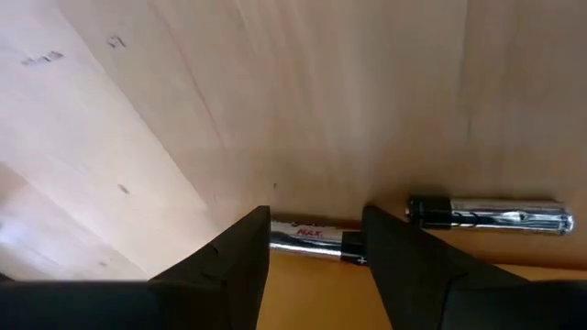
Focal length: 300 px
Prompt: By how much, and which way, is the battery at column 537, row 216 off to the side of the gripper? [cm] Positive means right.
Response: +6.2

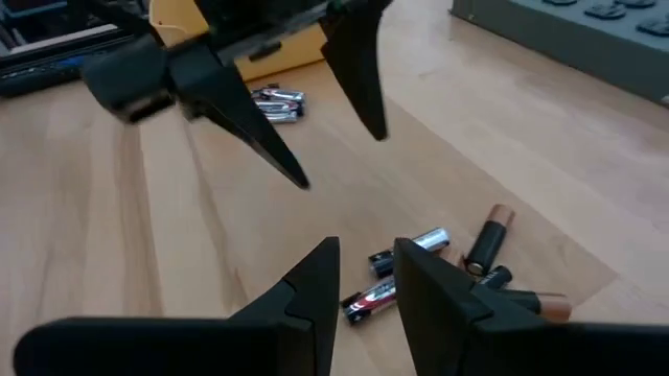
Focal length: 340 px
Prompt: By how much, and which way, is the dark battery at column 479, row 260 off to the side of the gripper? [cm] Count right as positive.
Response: +6.8

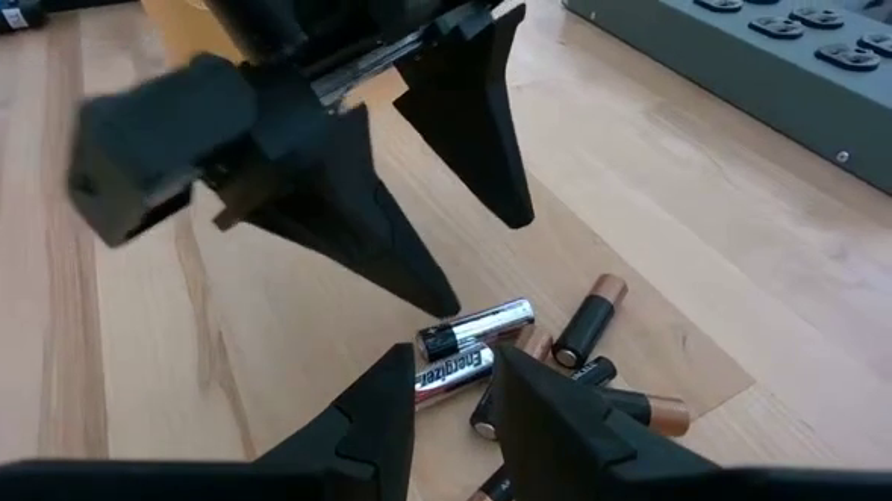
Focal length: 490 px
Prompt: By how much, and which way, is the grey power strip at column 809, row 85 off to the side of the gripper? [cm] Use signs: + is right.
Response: +22.9

